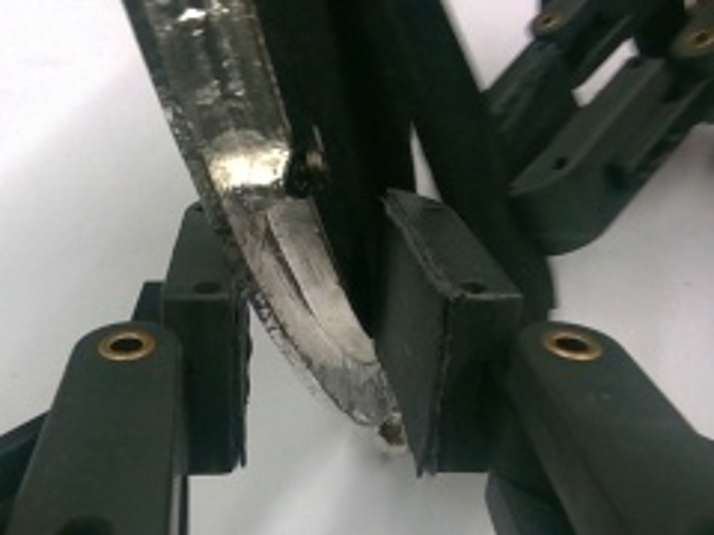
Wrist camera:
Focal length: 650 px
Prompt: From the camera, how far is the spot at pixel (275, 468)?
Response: 15.2 centimeters

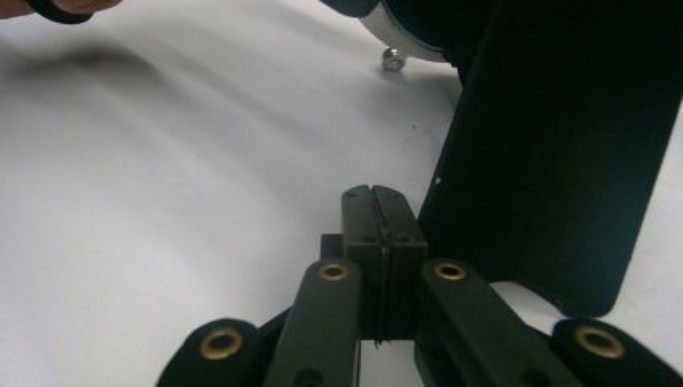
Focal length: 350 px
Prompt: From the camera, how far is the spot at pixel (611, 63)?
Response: 9.0 centimeters

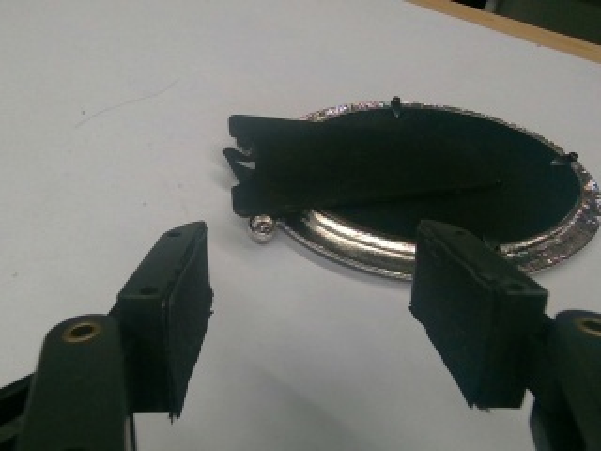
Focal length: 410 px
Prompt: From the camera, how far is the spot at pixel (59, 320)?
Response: 14.2 centimeters

